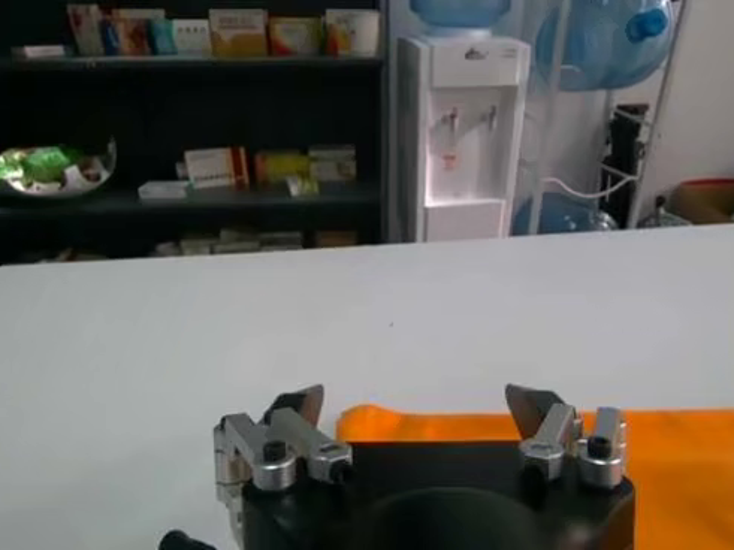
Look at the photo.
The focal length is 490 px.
Ranking point column 27, row 57 and point column 574, row 100 by depth, the farther comes out as point column 574, row 100.
Behind point column 580, row 366, at a greater camera distance, sits point column 506, row 45, by 0.93 m.
The camera is separated from point column 211, row 214 by 1.72 m.
Between point column 506, row 45 and point column 580, row 366, the distance is 1.15 m.
Looking through the camera, point column 335, row 136 is about 1.62 m away.
The camera's distance to point column 571, row 220 comes out to 1.61 m.
The distance from point column 211, row 214 to point column 335, row 136 is 0.50 m.
